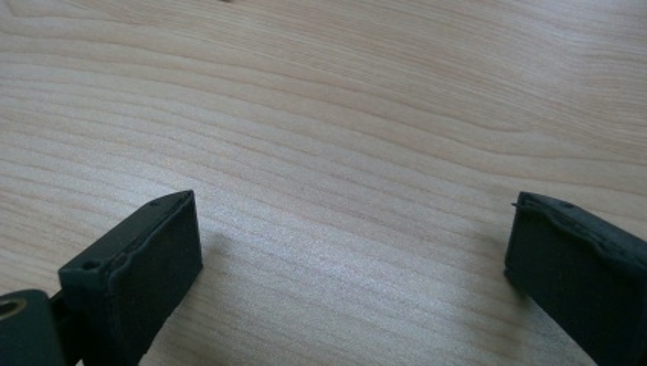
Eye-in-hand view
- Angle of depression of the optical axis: 64°
